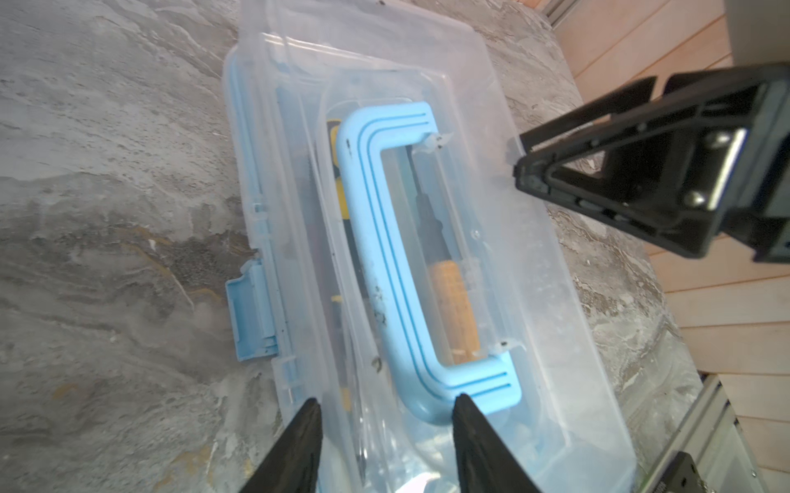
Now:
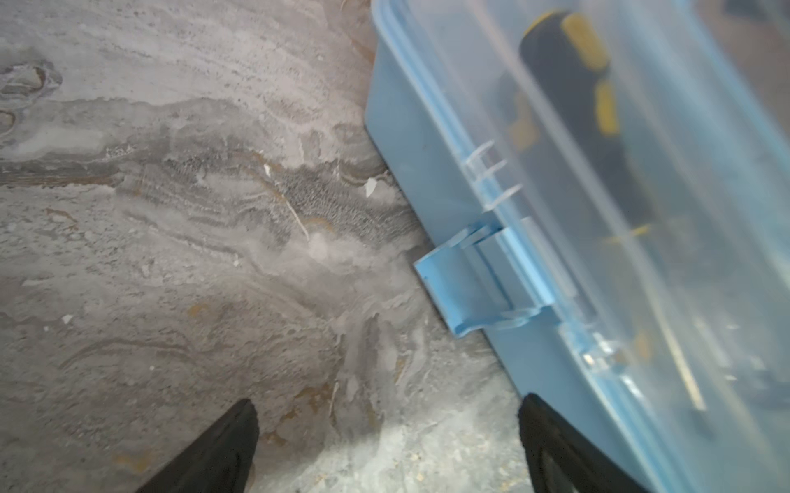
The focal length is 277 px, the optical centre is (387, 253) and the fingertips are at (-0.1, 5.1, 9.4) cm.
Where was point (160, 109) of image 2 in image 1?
[29, 185]
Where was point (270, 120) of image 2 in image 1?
[158, 195]
